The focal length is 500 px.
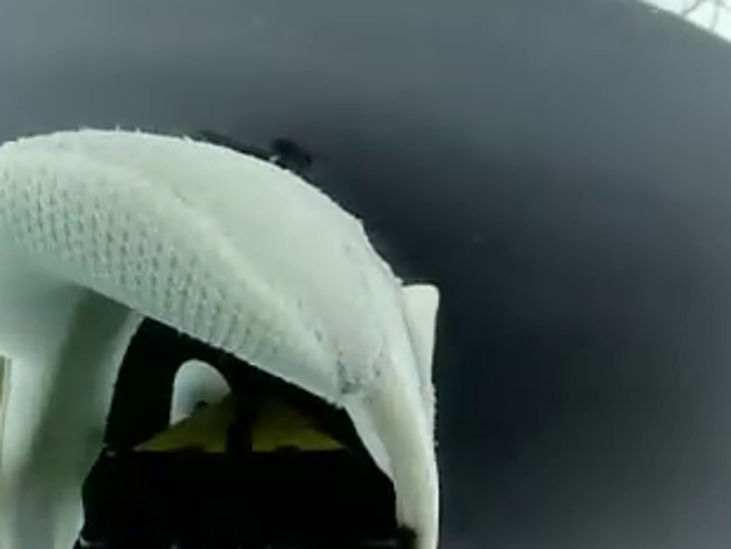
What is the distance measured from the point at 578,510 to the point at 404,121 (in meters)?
0.14

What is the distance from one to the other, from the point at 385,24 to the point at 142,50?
8.7cm

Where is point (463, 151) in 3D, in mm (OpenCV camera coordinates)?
(32, -37, 151)

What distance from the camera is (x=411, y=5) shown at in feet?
0.51

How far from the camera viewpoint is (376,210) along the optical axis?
14.9cm

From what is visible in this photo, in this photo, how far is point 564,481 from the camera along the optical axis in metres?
0.15

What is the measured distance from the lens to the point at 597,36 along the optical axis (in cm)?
15.6

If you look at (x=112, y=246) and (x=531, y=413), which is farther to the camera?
(x=531, y=413)

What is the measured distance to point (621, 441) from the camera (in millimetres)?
147

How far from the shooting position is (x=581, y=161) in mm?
153

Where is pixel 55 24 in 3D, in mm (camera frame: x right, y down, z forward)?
(-120, -99, 151)

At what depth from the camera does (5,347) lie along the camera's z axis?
62mm

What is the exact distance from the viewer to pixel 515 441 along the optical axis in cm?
14.6

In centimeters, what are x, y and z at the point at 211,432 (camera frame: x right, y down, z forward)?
(-2.8, 3.1, 8.8)

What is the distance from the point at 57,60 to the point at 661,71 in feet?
0.77

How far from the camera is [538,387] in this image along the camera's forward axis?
0.483 ft

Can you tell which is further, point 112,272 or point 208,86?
point 208,86

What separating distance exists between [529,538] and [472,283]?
0.09 meters

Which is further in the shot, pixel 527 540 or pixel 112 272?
pixel 527 540

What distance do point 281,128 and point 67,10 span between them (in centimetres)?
10.7

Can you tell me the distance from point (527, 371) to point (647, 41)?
0.429 ft
